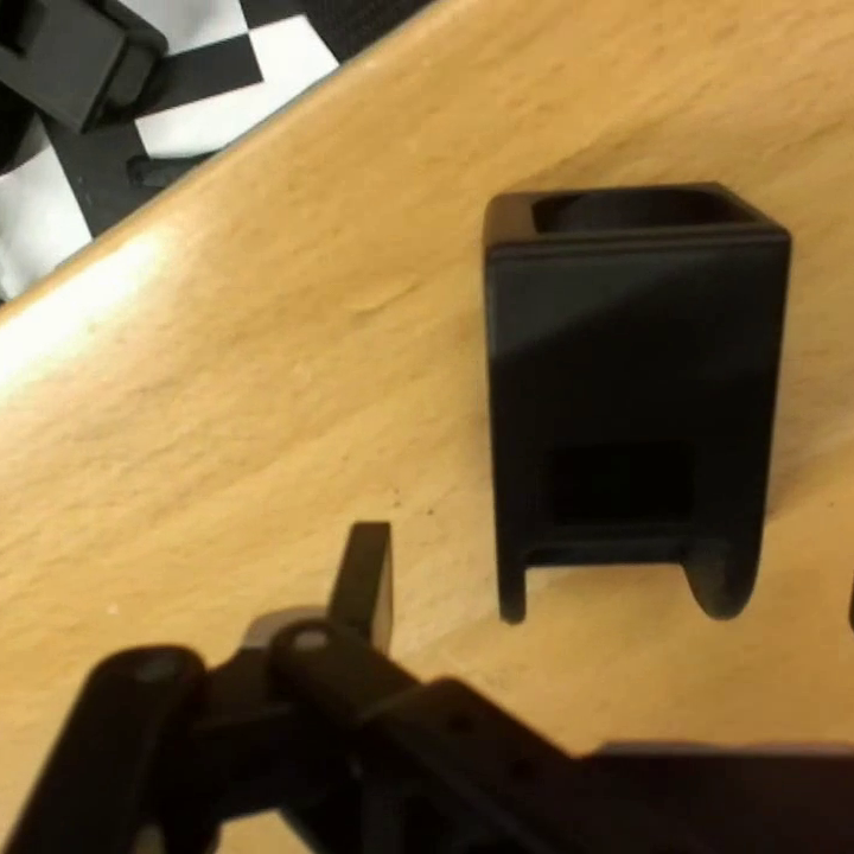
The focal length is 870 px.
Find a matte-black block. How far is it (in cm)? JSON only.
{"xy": [635, 274], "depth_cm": 12.8}
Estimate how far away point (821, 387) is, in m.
0.181
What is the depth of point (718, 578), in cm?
15.3
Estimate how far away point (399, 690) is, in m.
0.100
